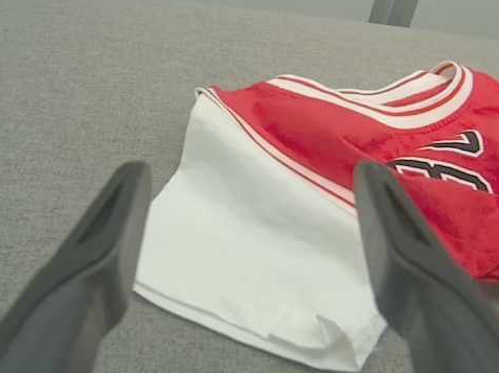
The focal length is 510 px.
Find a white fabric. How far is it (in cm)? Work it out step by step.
Location: (252, 263)
Edge pixels: (236, 340), (305, 178)
Size in the image = sqrt((305 - 236)^2 + (340 - 178)^2) = 176 px
Real size: about 8.3 cm
Depth = focal length * real size / size in the image = 510 * 8.3 / 176 = 24.1 cm
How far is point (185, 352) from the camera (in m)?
0.206
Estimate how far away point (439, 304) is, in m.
0.073
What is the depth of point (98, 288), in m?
0.077
